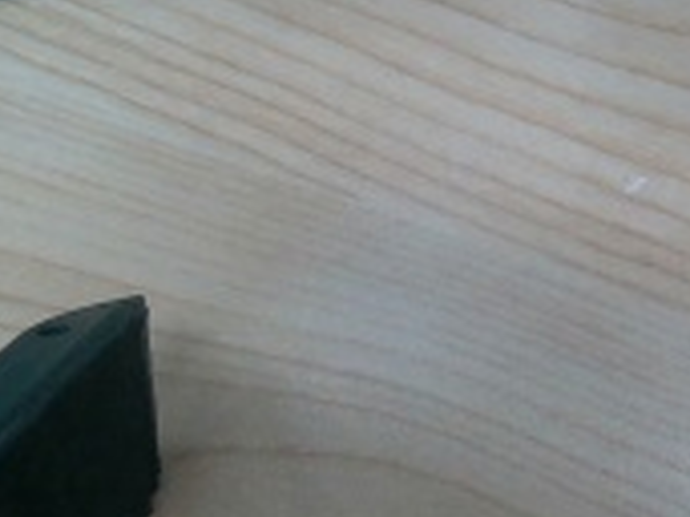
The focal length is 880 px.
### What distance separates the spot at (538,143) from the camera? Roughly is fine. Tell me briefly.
Approximately 122 millimetres.

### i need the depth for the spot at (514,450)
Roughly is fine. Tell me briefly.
99 millimetres.

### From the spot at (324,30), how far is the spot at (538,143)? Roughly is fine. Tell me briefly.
approx 38 millimetres

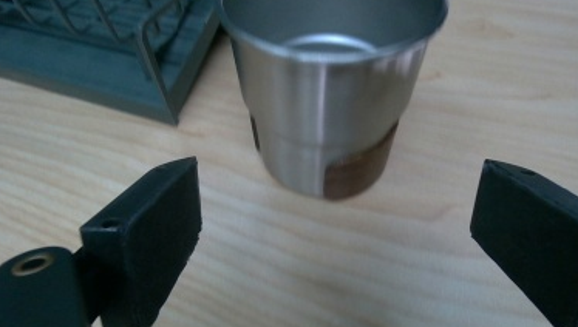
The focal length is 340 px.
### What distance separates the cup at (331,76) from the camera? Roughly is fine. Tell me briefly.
Approximately 97 millimetres.

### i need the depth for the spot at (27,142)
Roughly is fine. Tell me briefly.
192 millimetres.

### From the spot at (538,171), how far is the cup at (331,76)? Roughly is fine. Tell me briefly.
approx 135 millimetres

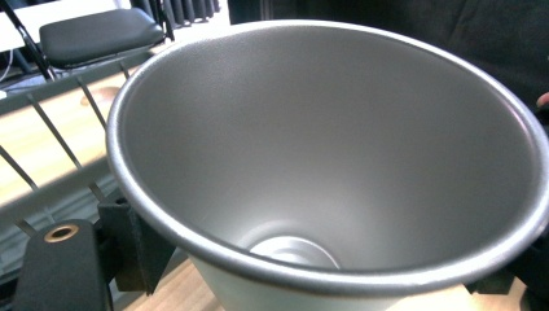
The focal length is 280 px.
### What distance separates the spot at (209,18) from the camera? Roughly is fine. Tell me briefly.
Approximately 2273 millimetres.

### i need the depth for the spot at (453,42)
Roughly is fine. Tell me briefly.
1044 millimetres.

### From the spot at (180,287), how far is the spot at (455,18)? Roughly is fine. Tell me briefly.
approx 1233 millimetres

